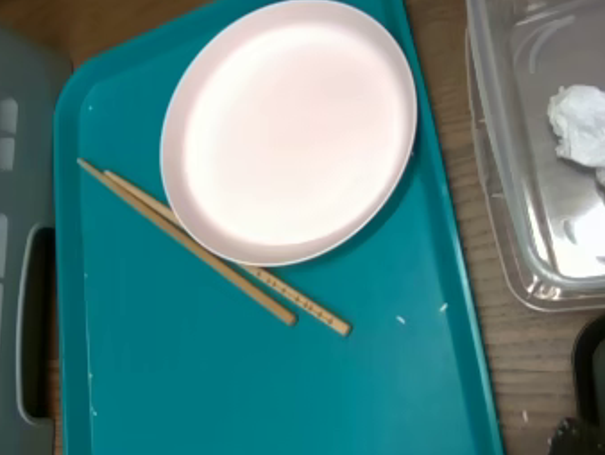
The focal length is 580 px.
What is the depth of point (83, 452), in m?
0.429
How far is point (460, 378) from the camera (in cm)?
32.6
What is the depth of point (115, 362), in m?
0.437
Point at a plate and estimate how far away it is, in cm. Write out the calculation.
Position in the image: (292, 111)
Edge pixels: (188, 231), (387, 33)
Span in the image = √((387 - 188)² + (231 - 33)²) = 281 px
Actual span ≈ 18.7 cm
Depth = focal length · actual span / span in the image = 580 · 18.7 / 281 = 38.6 cm
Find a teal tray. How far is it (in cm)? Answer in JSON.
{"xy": [276, 441], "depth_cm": 36.8}
